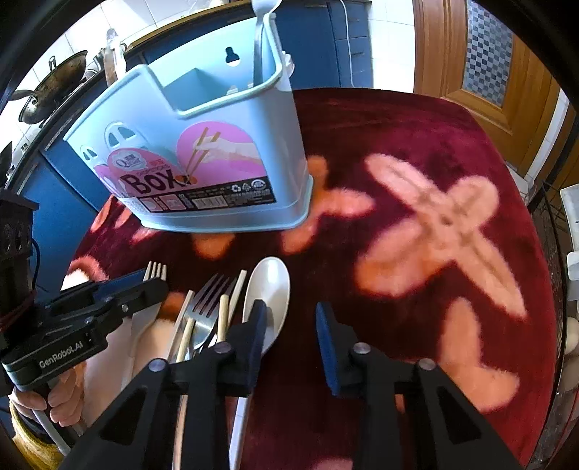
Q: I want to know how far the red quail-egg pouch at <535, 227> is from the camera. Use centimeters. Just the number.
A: can't see any red quail-egg pouch
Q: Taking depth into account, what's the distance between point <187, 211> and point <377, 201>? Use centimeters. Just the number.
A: 14.8
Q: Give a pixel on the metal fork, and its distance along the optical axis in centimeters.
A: <208, 300>, 13.5 cm
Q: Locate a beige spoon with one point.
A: <267, 289>
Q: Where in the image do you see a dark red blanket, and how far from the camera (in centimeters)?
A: <415, 152>, 17.8 cm
